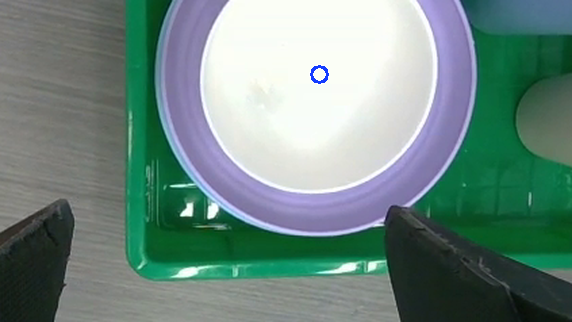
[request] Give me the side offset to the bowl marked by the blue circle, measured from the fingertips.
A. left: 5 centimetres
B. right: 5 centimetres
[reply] B
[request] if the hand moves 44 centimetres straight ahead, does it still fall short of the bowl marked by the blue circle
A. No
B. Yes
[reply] A
